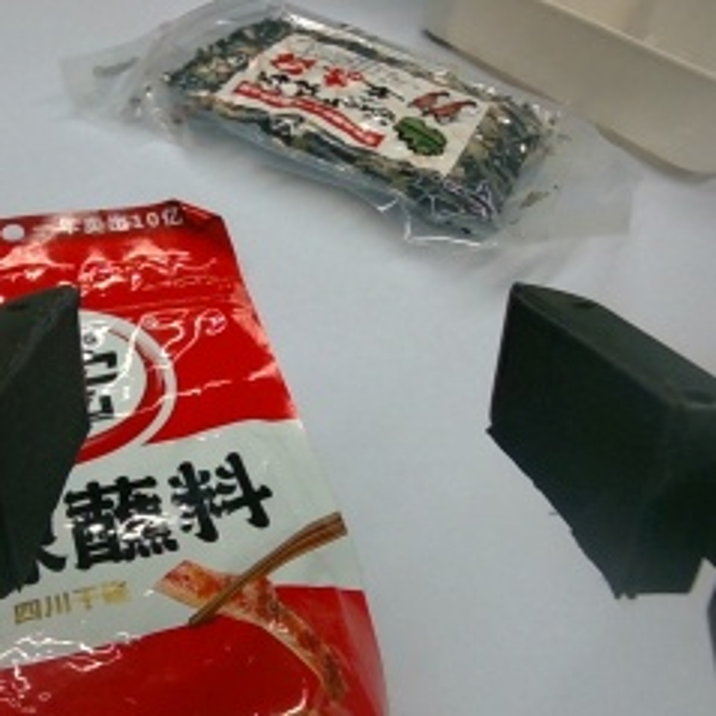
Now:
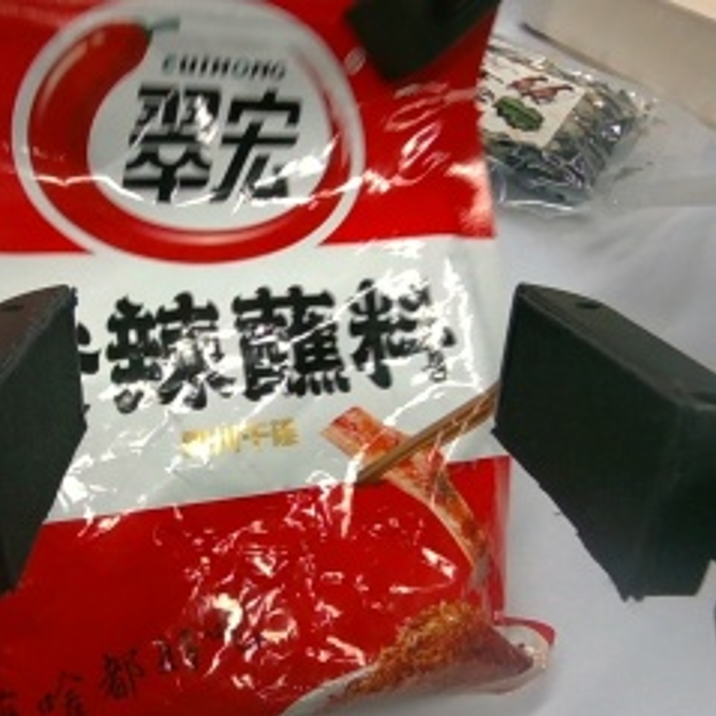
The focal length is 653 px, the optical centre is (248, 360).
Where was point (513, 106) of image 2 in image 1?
[415, 128]
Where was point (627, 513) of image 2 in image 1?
on the gripper
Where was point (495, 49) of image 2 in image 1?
[396, 62]
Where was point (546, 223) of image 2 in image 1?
[453, 259]
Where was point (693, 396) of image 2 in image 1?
on the gripper
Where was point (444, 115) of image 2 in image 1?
moved
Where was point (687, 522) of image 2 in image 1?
on the gripper
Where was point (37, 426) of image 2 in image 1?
on the gripper
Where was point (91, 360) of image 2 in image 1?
out of view
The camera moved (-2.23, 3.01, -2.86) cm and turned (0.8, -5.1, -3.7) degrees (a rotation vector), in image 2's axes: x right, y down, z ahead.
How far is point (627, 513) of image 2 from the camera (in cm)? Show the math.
In image 1: it moves with the camera, so can't triangulate
Depth by eye ≈ 7.8 cm
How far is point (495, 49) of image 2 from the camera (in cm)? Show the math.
In image 1: (396, 62)
Lens distortion: small
With the camera's turn undone = (396, 62) rotated by (-0.8, 5.1, 3.7) degrees = (477, 78)
Parallax in y = 78 − 49 = 29 px
Pixels from centre = 78 − 360 = -282 px
Depth = (focal length × move down − pixels from centre × move ahead) / parallax = (653 × 3.01 − (-282) × (-2.86)) / 29 = (1965.53 − 806.52) / 29 = 1159.01 / 29 = 40.0 cm
